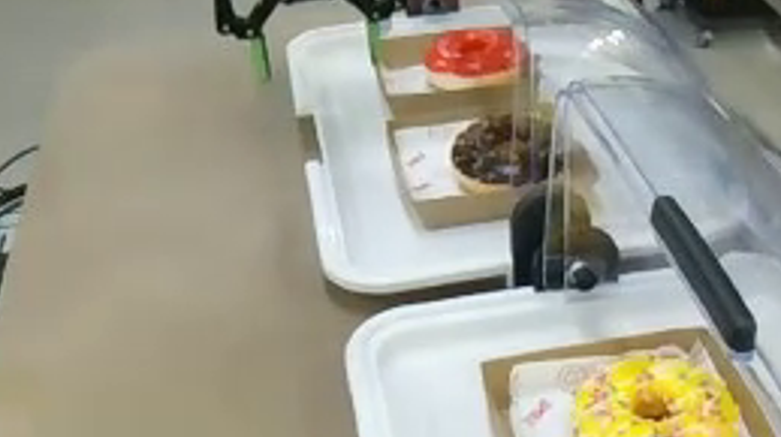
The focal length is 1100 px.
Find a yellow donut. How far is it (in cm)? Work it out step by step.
Position in the image: (658, 423)
Edges: (574, 423), (737, 423)
Size in pixels = 737 − 574 = 163 px
Real size ≈ 9.0 cm
Depth = focal length × real size / size in pixels = 1100 × 9.0 / 163 = 60.7 cm
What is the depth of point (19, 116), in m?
2.916
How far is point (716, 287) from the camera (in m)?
0.401
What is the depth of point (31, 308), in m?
0.793
